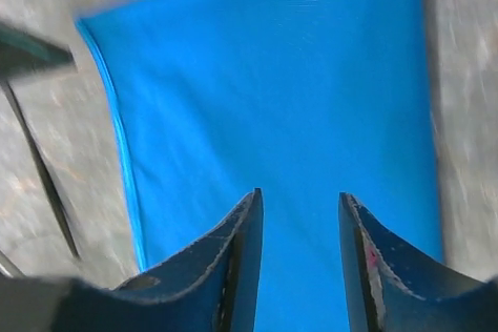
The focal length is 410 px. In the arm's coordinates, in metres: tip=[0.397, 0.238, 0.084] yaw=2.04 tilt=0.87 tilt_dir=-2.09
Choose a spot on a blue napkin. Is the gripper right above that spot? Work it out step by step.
Blue napkin: at (271, 74)
Where the gripper would land: (376, 167)
Error right in the image ≈ -0.064 m
Error up in the image ≈ 0.047 m
Image right, in the arm's axes = (cos(yaw), sin(yaw)) = (cos(2.04), sin(2.04)) = (-0.452, 0.892)
Image up, in the arm's axes = (-sin(yaw), cos(yaw)) = (-0.892, -0.452)
Move = error right * image right + error up * image up = -0.064 * (-0.452, 0.892) + 0.047 * (-0.892, -0.452) = (-0.013, -0.078) m
Target = tip + move = (0.397, 0.238) + (-0.013, -0.078) = (0.384, 0.160) m
Distance to move = sqrt((-0.013)^2 + (-0.078)^2) = 0.079 m
Lined up (within 0.02 m)? 0.079 >= 0.02, so no
